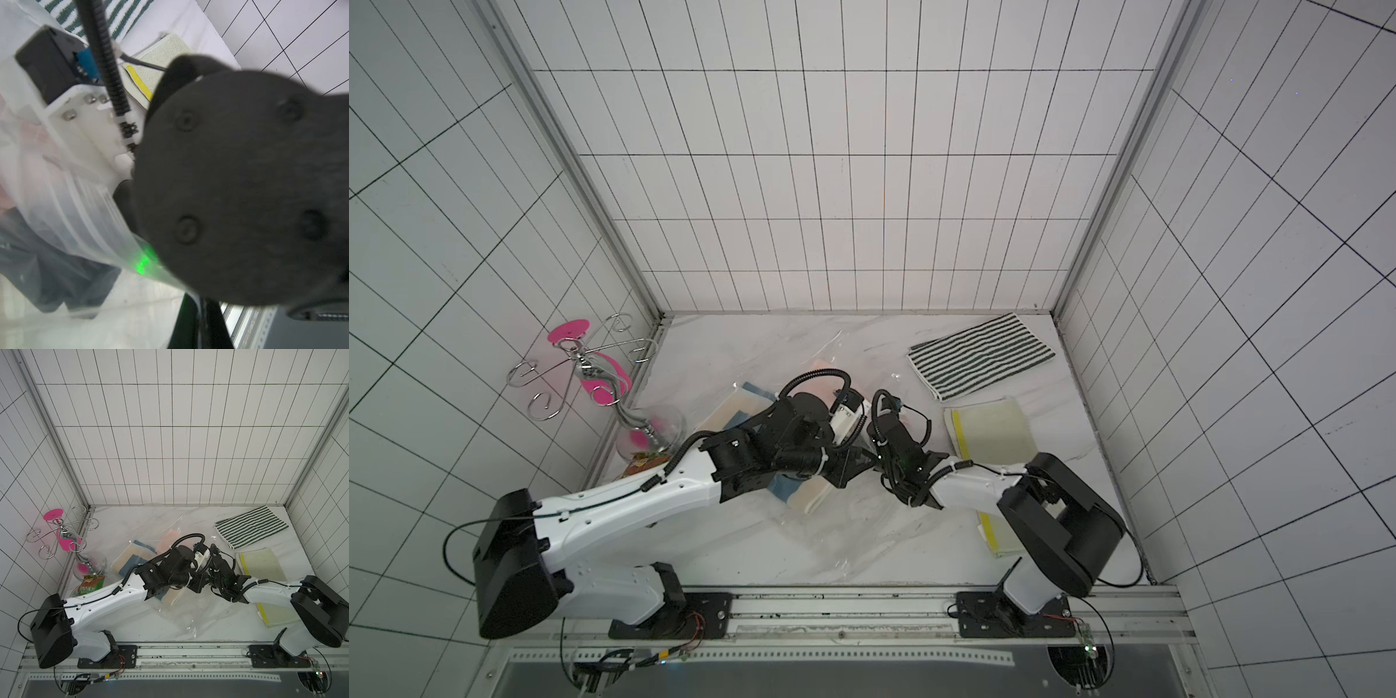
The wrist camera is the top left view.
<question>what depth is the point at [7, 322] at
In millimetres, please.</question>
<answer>198 millimetres</answer>
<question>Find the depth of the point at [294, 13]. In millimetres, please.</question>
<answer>416 millimetres</answer>
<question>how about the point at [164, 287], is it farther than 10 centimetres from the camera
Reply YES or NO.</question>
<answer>YES</answer>
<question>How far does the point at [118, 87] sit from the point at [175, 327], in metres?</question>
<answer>0.090 metres</answer>
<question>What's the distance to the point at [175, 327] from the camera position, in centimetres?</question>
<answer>6.6 centimetres</answer>
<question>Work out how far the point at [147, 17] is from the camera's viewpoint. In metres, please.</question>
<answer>0.395 metres</answer>
